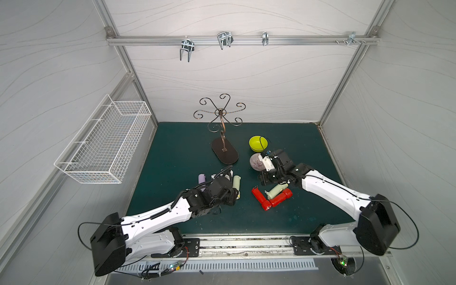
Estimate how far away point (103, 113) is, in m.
0.724
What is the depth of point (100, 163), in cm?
65.8
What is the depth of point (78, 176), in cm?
57.4
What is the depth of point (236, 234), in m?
0.796
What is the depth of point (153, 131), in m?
1.224
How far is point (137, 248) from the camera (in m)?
0.492
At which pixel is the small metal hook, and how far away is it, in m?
(265, 40), 0.793 m
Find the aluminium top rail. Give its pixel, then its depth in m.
(110, 40), 0.784 m
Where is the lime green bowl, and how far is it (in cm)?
(256, 142), 109.7 cm
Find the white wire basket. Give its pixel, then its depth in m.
(102, 150), 0.697 m
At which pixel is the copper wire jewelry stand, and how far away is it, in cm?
(220, 111), 84.2 cm
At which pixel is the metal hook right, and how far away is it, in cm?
(351, 38), 77.9 cm
